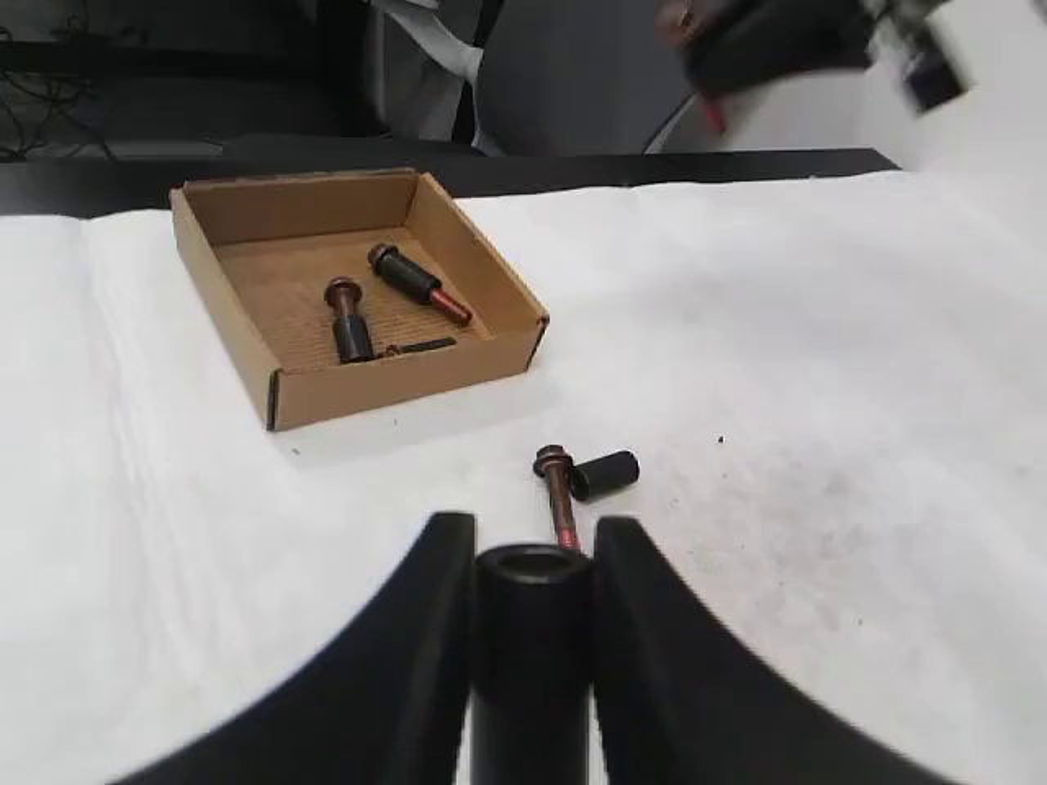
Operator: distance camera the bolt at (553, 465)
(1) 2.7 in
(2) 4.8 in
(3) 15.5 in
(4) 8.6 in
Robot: 3
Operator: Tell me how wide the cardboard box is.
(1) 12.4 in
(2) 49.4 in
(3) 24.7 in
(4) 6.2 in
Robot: 4
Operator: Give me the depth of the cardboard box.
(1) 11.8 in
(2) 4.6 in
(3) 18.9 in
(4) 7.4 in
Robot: 3
